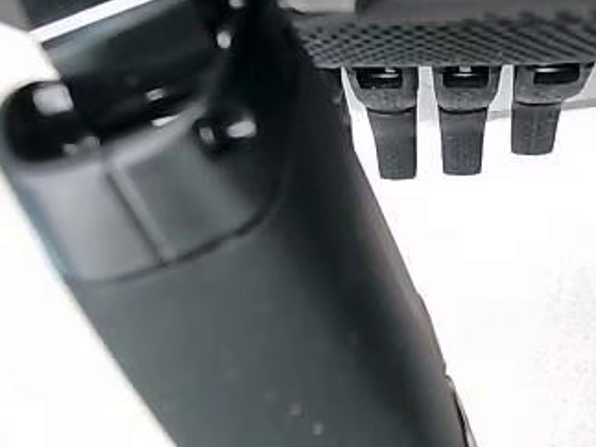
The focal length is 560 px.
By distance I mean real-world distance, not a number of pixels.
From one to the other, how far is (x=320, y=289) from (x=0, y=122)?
36 mm

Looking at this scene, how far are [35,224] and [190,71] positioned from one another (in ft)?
0.071

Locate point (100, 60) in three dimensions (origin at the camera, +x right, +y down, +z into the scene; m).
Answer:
(-0.018, -0.015, 0.056)

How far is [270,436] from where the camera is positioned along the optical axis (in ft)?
0.238

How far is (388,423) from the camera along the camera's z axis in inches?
2.94

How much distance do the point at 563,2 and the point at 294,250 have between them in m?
0.038

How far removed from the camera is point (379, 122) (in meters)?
0.158

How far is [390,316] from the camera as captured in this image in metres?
0.071

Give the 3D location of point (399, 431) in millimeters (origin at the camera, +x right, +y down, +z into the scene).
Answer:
(14, 29, 76)

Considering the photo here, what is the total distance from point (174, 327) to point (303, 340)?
14 mm

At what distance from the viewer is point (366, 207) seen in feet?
0.227

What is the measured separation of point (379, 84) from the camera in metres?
0.139

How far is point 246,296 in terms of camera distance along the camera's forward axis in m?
0.063

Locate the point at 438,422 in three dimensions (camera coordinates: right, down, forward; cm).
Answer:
(2.1, 2.9, 8.0)

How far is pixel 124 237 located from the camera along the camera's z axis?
0.059 metres

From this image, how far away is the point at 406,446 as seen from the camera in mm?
77

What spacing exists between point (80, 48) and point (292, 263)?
2.9cm
